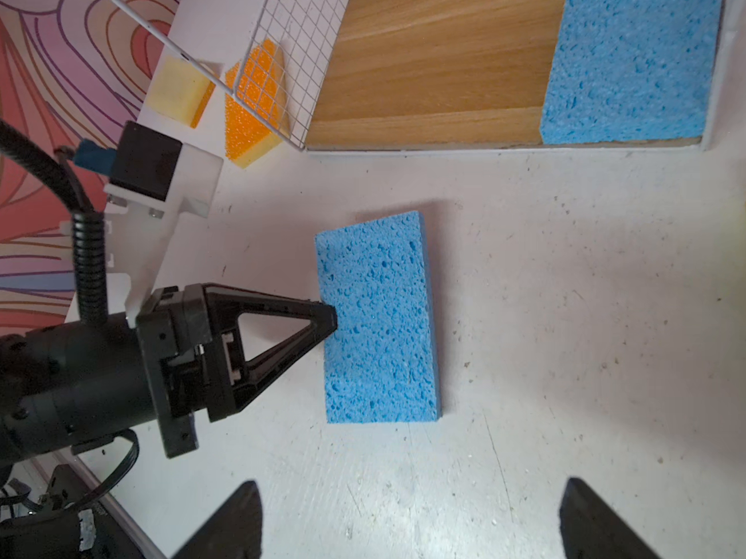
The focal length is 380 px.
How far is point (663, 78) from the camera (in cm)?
19.1
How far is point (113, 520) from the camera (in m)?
0.368
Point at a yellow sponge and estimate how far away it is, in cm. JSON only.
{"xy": [181, 90], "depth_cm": 49.2}
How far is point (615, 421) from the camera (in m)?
0.191
